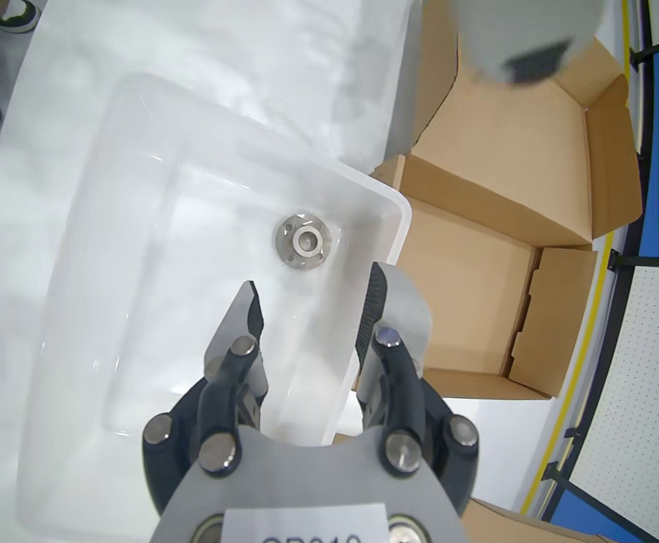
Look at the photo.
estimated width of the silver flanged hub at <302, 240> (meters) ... 0.06
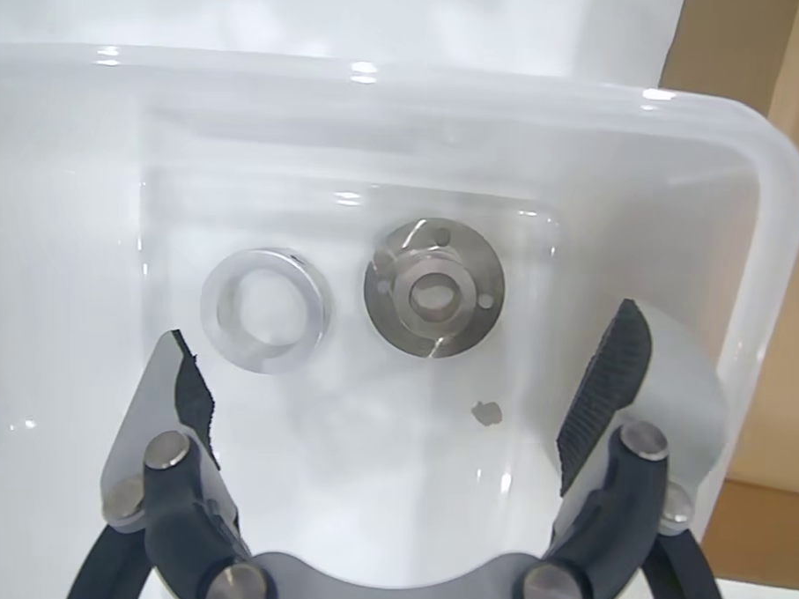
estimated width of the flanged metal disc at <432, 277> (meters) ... 0.06
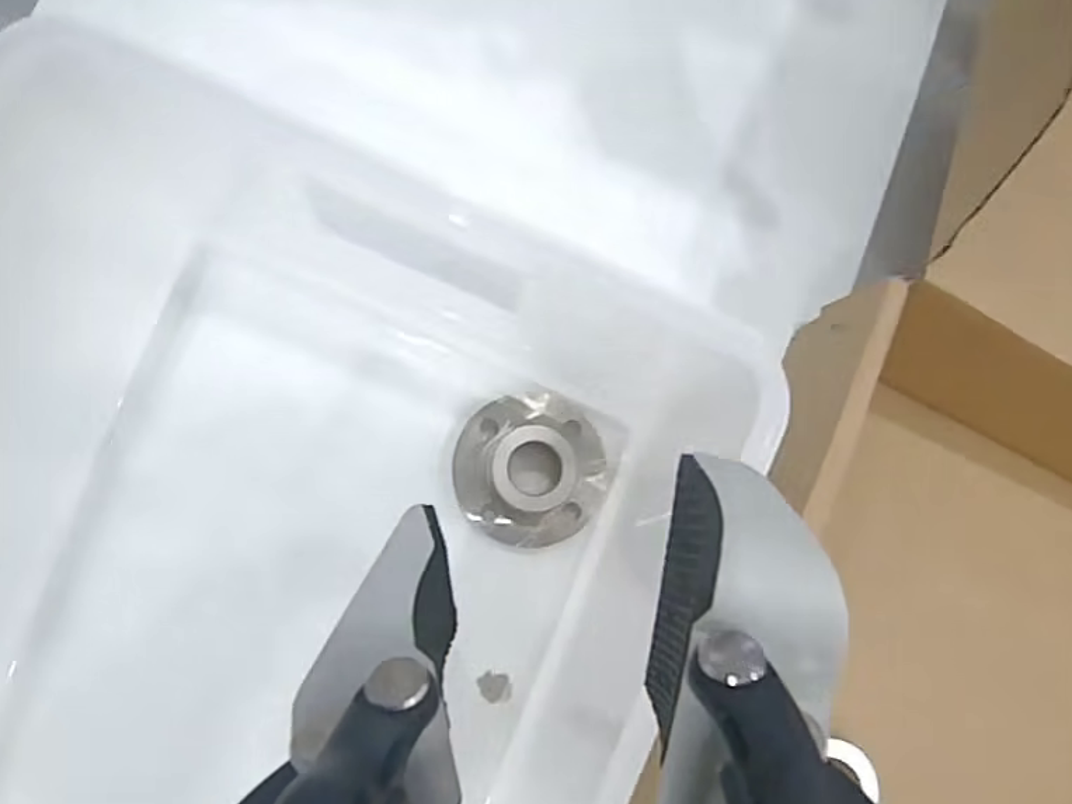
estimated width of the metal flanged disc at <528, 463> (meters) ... 0.06
